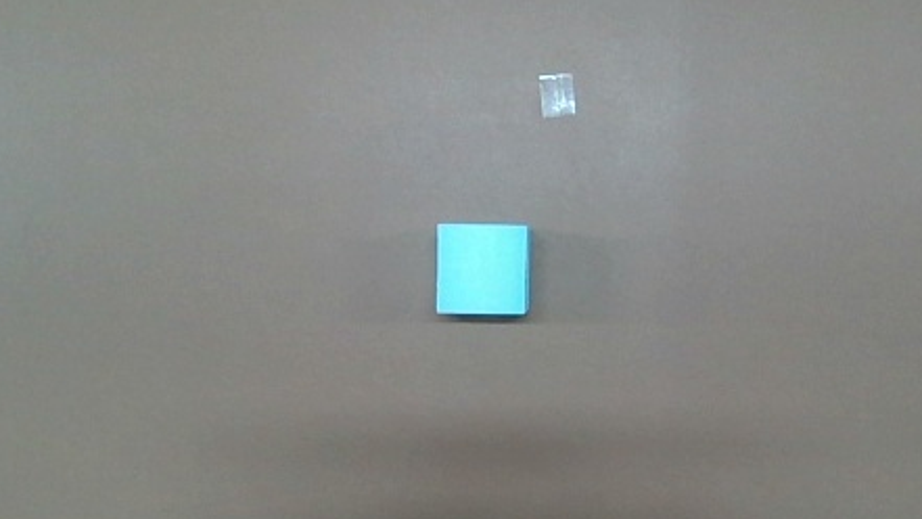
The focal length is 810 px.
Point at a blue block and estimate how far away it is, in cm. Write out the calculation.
Location: (481, 258)
Edge pixels: (482, 224), (482, 314)
Apparent span = 314 - 224 = 90 px
Actual span ≈ 5.9 cm
Depth = focal length * actual span / apparent span = 810 * 5.9 / 90 = 53.1 cm
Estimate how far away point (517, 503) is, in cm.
60.6
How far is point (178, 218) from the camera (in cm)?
60.4
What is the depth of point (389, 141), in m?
0.595
